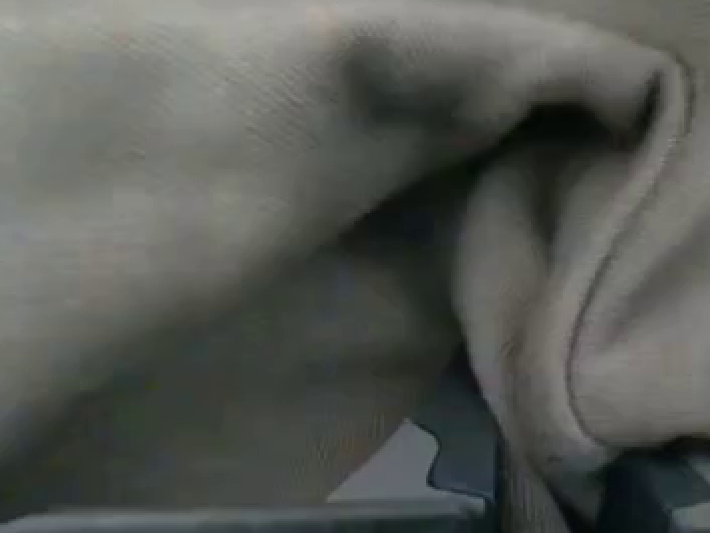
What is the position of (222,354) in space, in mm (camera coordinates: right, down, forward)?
(-22, 15, 116)

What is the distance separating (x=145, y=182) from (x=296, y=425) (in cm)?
4.7

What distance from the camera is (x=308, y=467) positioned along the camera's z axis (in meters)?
0.115

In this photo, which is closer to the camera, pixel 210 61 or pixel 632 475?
pixel 632 475

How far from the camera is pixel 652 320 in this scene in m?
0.076

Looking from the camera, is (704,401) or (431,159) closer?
(704,401)

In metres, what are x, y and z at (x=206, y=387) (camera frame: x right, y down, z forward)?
(-0.025, 0.021, 0.117)

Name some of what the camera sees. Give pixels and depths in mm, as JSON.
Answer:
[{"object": "olive garment", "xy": [552, 419], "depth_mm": 74}]

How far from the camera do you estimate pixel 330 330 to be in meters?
0.113

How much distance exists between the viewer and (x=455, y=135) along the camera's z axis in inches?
3.82

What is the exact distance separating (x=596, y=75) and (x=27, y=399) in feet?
0.323

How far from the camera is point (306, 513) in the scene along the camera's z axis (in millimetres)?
36

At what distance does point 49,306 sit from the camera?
0.109 metres

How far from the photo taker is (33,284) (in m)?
0.110

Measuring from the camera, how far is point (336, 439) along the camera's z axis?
0.375 feet

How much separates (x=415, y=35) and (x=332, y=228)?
34 millimetres
